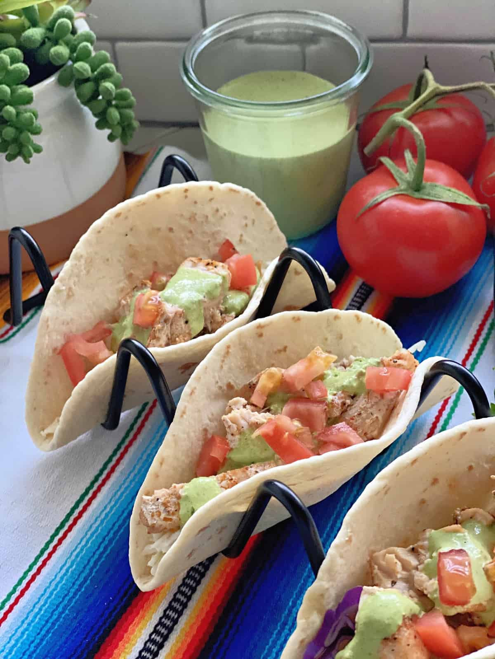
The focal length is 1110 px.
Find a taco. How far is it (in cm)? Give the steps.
Location: (272, 428)
Opposite edges: (129, 547), (391, 331)
Size in pixels = sqrt((391 - 129)^2 + (547 - 331)^2) = 340 px
Actual size ≈ 13.8 cm
Distance = focal length * actual size / size in pixels = 1110 * 13.8 / 340 = 45.1 cm
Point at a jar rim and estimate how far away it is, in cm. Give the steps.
Location: (279, 19)
Opposite edges: (181, 65), (371, 53)
Size in pixels = sqrt((371 - 181)^2 + (65 - 53)^2) = 190 px
Actual size ≈ 9.9 cm
Distance = focal length * actual size / size in pixels = 1110 * 9.9 / 190 = 57.8 cm
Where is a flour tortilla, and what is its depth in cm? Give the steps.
Location: (208, 414)
Opposite edges: (129, 559), (375, 319)
Size in pixels = sqrt((375 - 129)^2 + (559 - 319)^2) = 344 px
Actual size ≈ 14.0 cm
Distance = focal length * actual size / size in pixels = 1110 * 14.0 / 344 = 45.2 cm
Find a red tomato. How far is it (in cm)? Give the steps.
Location: (411, 234)
Opposite edges: (336, 227), (483, 241)
Size in pixels = sqrt((483 - 336)^2 + (241 - 227)^2) = 148 px
Actual size ≈ 7.1 cm
Distance = focal length * actual size / size in pixels = 1110 * 7.1 / 148 = 53.2 cm
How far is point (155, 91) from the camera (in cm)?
66.7
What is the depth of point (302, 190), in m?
0.581
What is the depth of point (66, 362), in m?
0.494
